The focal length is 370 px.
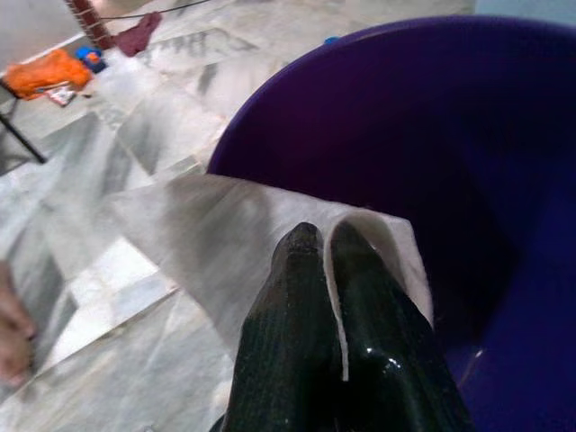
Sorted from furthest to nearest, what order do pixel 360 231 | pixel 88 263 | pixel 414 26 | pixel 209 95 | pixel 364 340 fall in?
pixel 209 95 → pixel 88 263 → pixel 414 26 → pixel 360 231 → pixel 364 340

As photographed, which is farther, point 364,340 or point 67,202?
point 67,202

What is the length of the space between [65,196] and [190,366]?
63.9 cm

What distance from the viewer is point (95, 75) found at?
133.7 cm

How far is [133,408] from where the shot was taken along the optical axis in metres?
0.703

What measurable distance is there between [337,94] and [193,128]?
3.013 feet

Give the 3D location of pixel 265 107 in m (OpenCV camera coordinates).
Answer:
(-0.015, -0.067, 0.234)

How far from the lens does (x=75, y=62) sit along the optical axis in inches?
52.20

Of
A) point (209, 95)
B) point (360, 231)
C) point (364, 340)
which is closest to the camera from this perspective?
point (364, 340)

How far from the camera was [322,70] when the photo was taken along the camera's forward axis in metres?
0.252

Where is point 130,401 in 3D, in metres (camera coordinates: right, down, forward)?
(-0.309, 0.372, 0.710)

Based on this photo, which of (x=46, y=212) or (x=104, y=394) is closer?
(x=104, y=394)

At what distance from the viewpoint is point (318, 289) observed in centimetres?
6.4

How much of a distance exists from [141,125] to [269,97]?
3.375ft

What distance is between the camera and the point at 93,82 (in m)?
1.314

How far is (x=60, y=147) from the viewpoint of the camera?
1.152m

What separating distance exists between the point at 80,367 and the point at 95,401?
0.085 m

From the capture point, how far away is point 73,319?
82.7 centimetres

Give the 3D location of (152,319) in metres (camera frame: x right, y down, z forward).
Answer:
(-0.297, 0.235, 0.792)

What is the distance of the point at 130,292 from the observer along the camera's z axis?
836mm

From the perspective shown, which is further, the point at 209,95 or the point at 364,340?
the point at 209,95

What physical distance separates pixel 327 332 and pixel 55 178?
1.239 meters

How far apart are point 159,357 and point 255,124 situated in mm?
673
